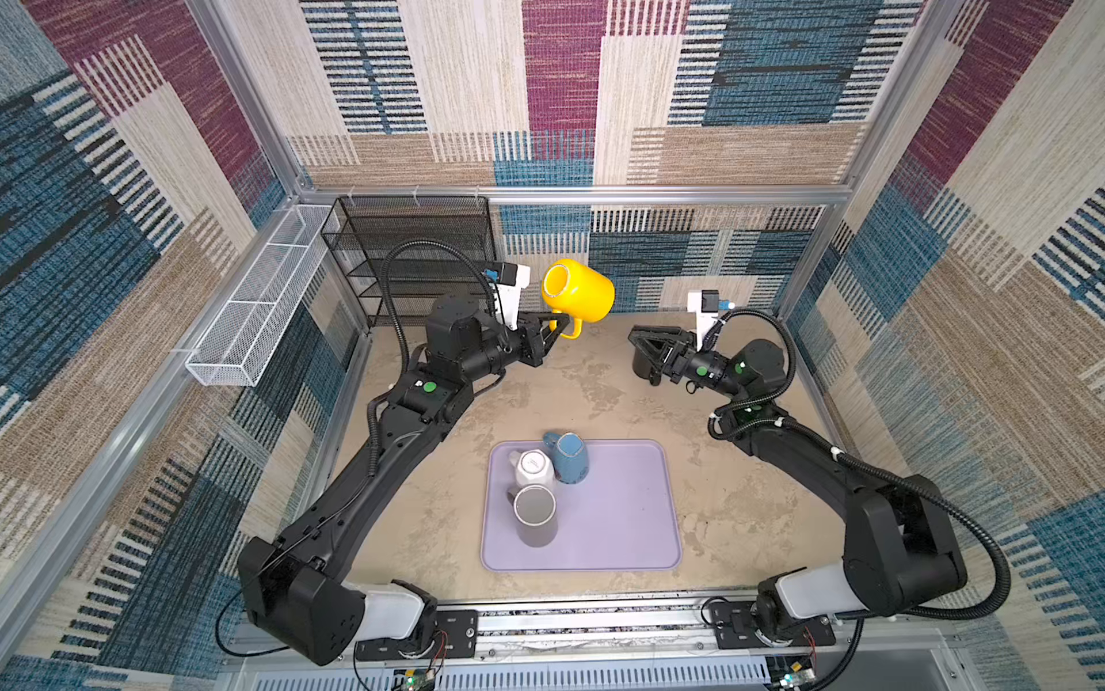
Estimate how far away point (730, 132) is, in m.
0.880
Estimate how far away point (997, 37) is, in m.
0.647
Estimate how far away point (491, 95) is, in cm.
81.5
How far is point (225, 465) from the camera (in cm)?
75.4
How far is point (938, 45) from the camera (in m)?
0.746
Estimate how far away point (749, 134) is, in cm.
88.5
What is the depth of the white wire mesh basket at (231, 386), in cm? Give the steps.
Actual size ~ 7.5 cm
Opposite edges: (206, 385), (256, 386)
Apparent size = sqrt((256 - 206)**2 + (386 - 385)**2) = 50 px
Focal length ~ 440 px
Distance from the camera = focal length * actual size / apparent size = 440 * 7.5 / 50 = 66.0 cm
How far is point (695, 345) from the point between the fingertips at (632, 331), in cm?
10.5
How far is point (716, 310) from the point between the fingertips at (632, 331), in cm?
13.5
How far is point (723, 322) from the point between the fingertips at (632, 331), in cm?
14.2
